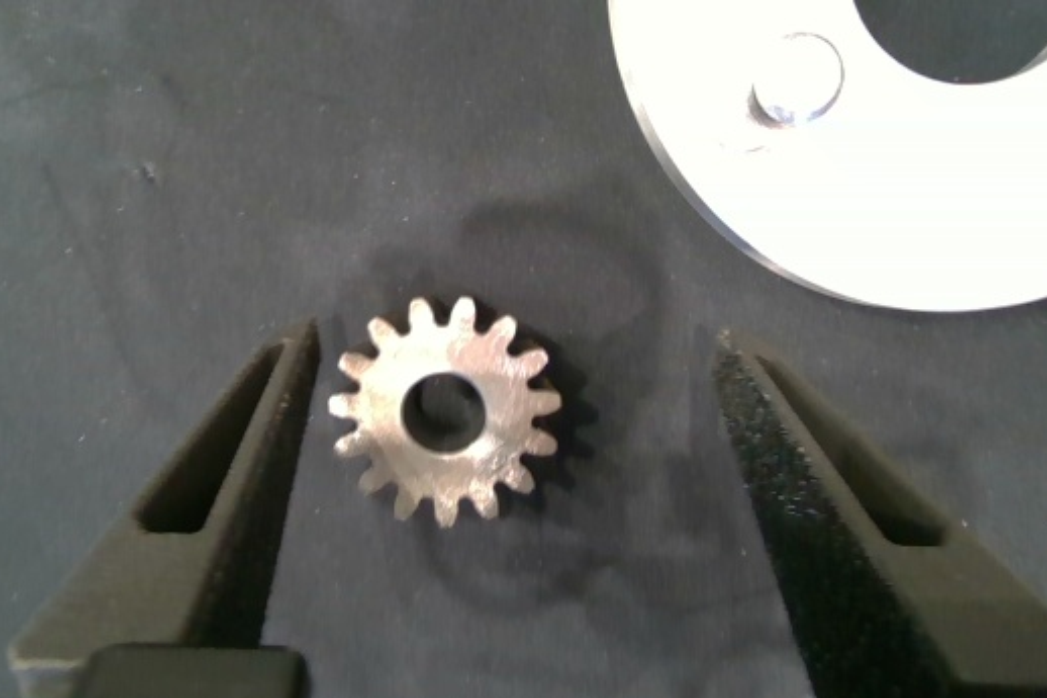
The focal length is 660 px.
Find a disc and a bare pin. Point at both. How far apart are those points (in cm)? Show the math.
Disc: at (908, 223), depth ≈ 12.9 cm
Bare pin: at (793, 85), depth ≈ 11.0 cm
Difference in the image plane ≈ 3.8 cm
Depth difference = 12.9 − 11.0 = 1.9 cm
Total distance = √(difference in the image plane² + depth difference²) = √(3.8² + 1.9²) = 4.2 cm
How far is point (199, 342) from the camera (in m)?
0.14
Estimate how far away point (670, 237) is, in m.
0.14
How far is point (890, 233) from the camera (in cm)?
12.9
